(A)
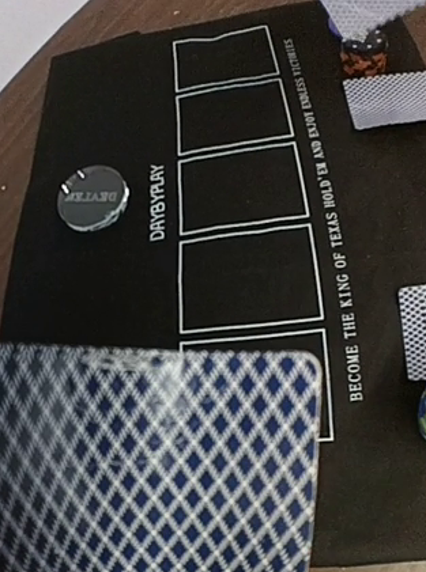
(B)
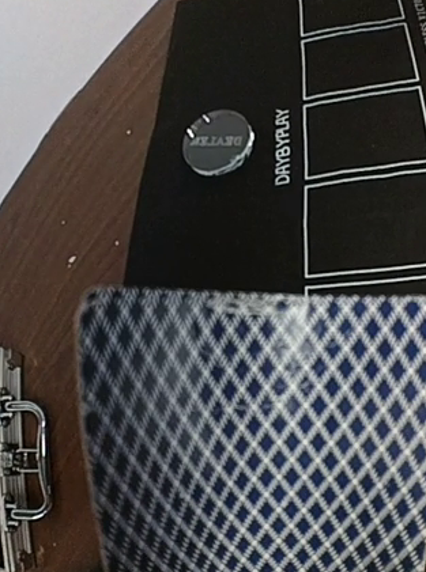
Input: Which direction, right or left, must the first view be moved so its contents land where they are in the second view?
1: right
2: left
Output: 1
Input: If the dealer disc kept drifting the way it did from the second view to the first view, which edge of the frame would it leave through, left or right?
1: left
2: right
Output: 1
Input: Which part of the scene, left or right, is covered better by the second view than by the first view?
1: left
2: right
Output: 1
